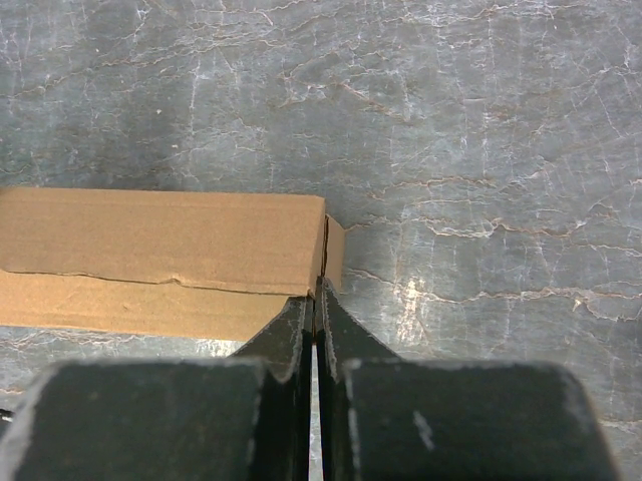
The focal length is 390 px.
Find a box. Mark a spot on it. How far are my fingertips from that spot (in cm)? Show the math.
Where the fingertips would meet: pixel (313, 289), depth ≈ 14.9 cm
Box: pixel (193, 265), depth ≈ 14.0 cm
Ahead = object depth − fingertip depth = 14.0 − 14.9 = -0.9 cm
Right of the fingertips ≈ -4.3 cm
Down from the fingertips ≈ -1.0 cm
Total distance = √(ahead² + right² + down²) = √((-0.9)² + (-4.3)² + (-1.0)²) = 4.5 cm
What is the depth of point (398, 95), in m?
0.239
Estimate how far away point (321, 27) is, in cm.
24.6
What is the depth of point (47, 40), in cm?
26.8
